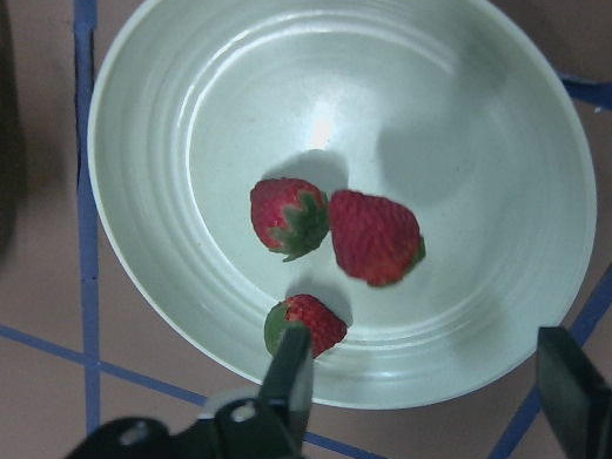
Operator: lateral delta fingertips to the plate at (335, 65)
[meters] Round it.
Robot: Approximately 0.03m to the left.
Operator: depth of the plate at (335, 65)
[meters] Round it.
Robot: It's roughly 0.20m from the lens.
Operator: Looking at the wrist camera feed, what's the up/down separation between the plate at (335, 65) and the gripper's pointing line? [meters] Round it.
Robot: A correction of 0.08m up.
